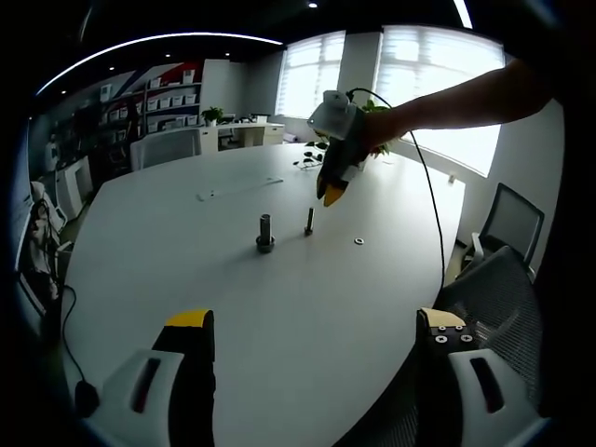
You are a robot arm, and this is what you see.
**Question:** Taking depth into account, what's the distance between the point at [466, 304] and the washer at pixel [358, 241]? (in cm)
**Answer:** 26.2 cm

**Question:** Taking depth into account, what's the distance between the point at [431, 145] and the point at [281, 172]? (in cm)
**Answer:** 205.0 cm

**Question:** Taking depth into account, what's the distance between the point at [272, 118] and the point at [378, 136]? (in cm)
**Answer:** 435.5 cm

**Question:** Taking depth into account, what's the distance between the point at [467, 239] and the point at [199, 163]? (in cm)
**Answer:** 261.4 cm

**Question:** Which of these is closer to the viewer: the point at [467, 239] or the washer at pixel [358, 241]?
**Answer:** The washer at pixel [358, 241]

